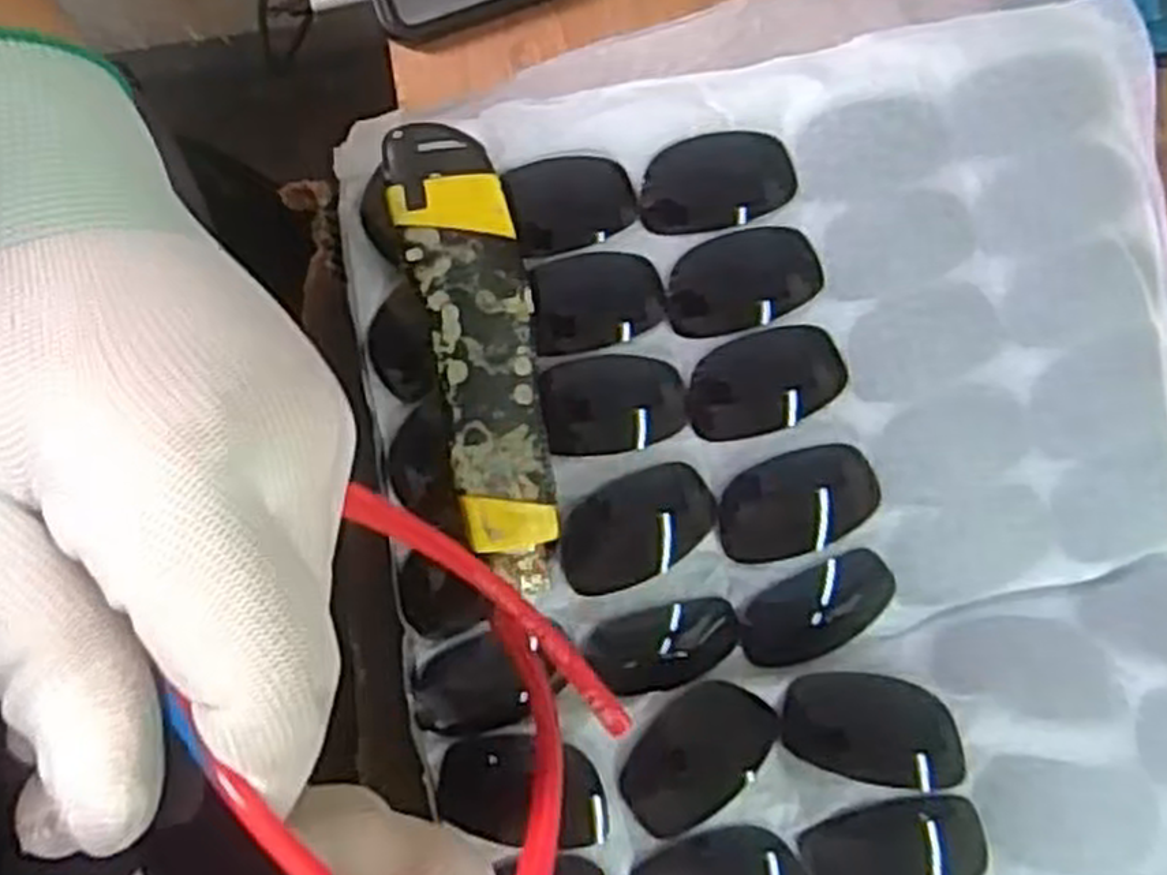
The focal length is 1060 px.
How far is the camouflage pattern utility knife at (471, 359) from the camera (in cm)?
35.5
